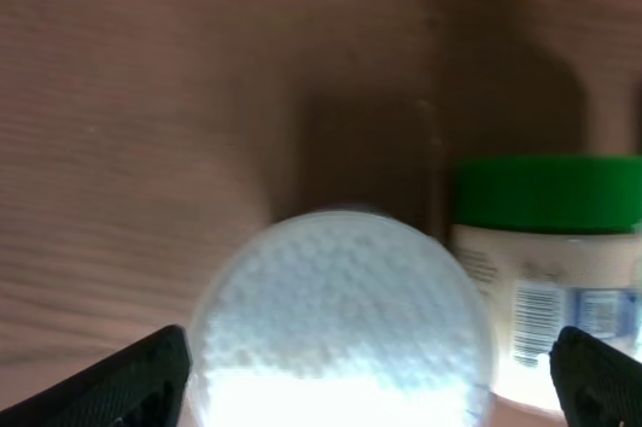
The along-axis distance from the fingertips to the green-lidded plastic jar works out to 3.1 cm.
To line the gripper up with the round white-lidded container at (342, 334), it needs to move 0.5 cm left.
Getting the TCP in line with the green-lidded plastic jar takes 5.7 cm right and 1.0 cm up.
